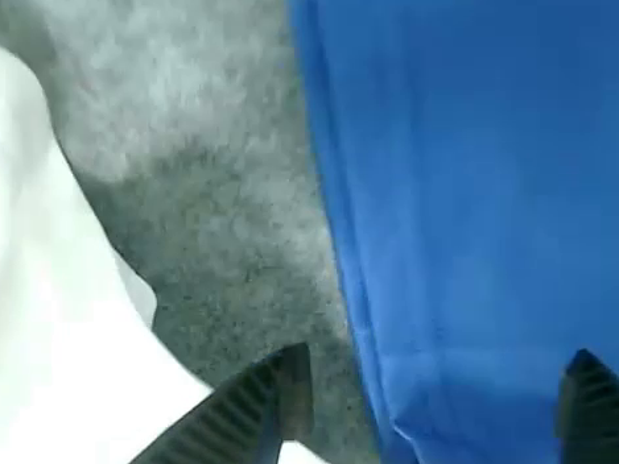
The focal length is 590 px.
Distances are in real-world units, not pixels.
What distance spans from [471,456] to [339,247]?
7.4 cm

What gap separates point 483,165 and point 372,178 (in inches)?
1.07

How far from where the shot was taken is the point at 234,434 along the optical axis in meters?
0.10

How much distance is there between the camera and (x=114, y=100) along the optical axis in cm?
14.2

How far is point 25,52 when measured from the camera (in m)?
0.14

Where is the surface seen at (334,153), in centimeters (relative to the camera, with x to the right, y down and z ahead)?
(0.6, -1.9, 14.6)

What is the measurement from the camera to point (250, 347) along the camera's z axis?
6.67 inches

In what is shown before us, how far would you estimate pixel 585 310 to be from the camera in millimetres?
158

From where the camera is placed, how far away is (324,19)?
0.437 feet

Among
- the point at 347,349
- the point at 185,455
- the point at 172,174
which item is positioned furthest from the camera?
the point at 347,349

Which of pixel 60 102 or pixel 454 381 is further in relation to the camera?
pixel 454 381

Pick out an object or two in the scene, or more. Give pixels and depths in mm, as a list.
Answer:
- white shirt (4,272): 125 mm
- blue shirt (519,206): 148 mm

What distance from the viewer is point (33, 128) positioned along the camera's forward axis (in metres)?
0.13

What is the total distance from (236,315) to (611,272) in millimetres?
102

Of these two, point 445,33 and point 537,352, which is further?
point 537,352

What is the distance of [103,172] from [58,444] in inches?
2.52

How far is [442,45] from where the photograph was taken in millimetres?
134

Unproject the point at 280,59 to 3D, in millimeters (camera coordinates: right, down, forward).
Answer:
(-6, -39, 138)
